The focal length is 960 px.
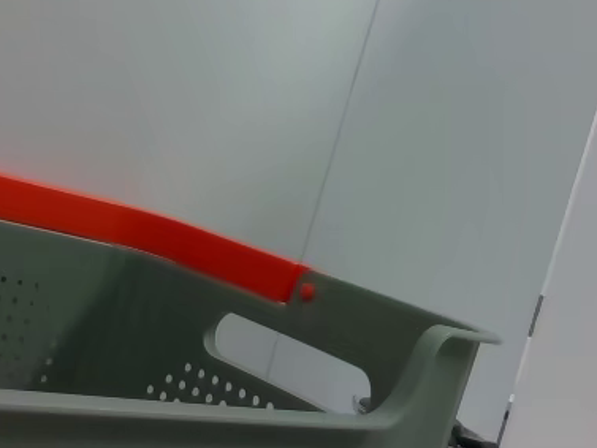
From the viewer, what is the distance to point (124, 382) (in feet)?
1.772

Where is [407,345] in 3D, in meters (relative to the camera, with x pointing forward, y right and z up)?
(0.448, 0.049, -0.055)

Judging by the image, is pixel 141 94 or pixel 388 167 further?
pixel 388 167

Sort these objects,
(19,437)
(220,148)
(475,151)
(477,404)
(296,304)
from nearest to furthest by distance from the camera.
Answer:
(19,437)
(296,304)
(220,148)
(475,151)
(477,404)

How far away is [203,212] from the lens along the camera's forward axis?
0.621 metres

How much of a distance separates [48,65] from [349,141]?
10.52 inches

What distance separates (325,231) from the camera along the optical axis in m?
0.718

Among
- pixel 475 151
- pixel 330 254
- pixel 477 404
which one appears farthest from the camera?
pixel 477 404

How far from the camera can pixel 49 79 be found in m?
0.510

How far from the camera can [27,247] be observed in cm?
51.0

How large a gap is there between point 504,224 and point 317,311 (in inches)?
17.77

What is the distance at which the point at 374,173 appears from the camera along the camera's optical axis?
742 millimetres

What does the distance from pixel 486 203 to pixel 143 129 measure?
403mm

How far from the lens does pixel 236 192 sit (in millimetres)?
638

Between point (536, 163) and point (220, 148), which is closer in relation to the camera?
point (220, 148)

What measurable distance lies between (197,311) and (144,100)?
0.423 ft

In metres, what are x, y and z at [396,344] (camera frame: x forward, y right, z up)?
(0.453, 0.045, -0.055)

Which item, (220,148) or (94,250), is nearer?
(94,250)

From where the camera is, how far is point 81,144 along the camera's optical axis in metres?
0.536

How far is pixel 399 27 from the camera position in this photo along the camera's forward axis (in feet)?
2.356

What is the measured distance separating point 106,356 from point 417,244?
34.2 cm

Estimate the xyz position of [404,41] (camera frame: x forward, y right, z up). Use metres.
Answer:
(0.727, 0.079, 0.137)

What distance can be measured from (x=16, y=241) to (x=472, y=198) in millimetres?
461
